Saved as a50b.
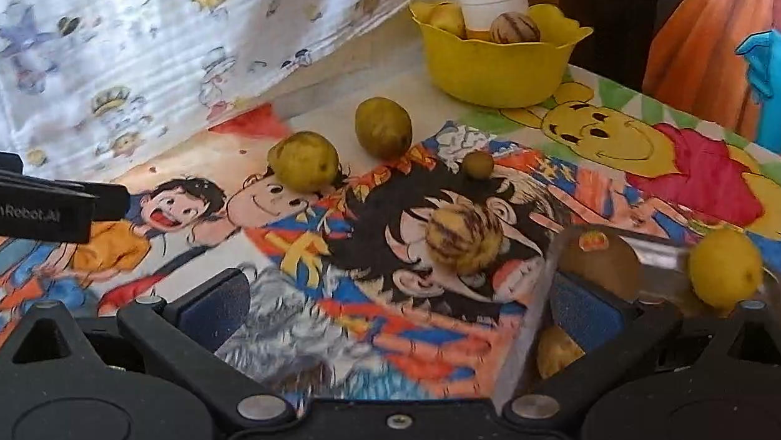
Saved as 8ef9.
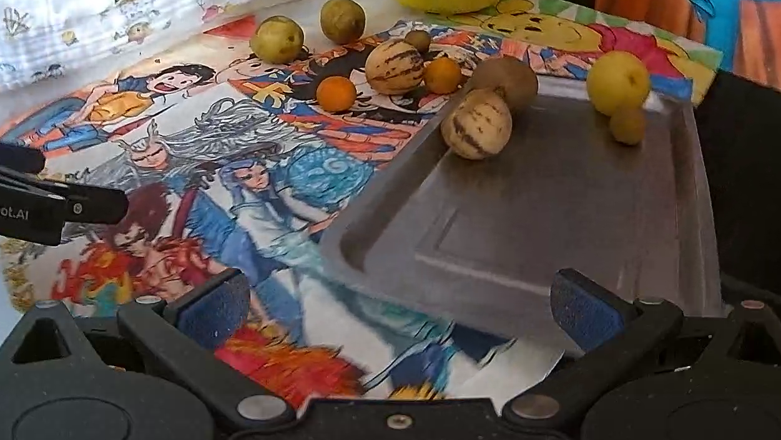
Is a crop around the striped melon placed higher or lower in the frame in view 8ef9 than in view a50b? higher
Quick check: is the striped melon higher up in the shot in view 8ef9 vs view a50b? yes
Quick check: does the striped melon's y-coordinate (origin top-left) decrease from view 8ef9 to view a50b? no
